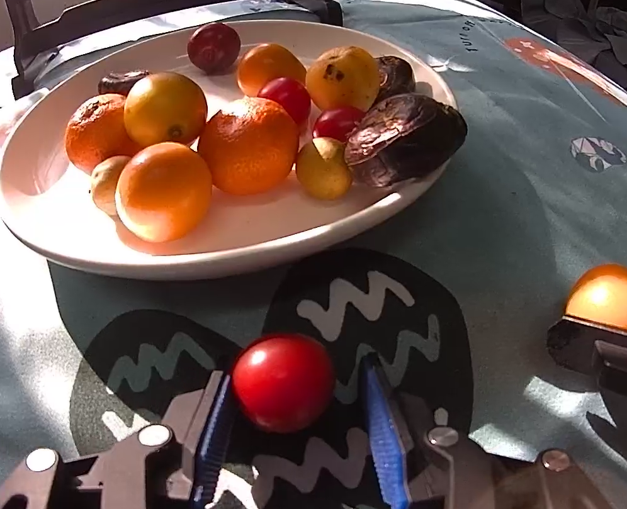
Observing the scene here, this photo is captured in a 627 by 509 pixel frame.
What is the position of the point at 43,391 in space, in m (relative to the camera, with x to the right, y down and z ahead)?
(-0.101, 0.051, 0.113)

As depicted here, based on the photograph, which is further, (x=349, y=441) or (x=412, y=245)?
(x=412, y=245)

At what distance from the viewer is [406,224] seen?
173 millimetres

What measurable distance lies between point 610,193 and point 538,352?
0.448 feet

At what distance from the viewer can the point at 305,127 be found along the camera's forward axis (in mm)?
196

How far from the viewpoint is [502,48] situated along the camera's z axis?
1.063ft

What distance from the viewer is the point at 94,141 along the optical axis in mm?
157

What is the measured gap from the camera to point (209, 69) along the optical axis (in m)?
0.257

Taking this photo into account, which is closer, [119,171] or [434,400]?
[434,400]

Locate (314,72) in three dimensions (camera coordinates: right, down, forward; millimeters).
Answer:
(1, -91, 179)

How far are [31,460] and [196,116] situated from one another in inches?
5.54

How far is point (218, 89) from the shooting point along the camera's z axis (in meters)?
0.246

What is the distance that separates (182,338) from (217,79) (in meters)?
0.205

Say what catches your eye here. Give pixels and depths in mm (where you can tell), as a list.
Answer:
- white oval plate (233, 237)
- red round fruit (281, 392): 99 mm

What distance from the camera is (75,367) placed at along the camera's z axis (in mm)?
122

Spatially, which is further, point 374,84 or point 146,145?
point 374,84

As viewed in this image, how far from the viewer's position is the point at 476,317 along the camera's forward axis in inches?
5.55

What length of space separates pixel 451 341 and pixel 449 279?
2.9 cm
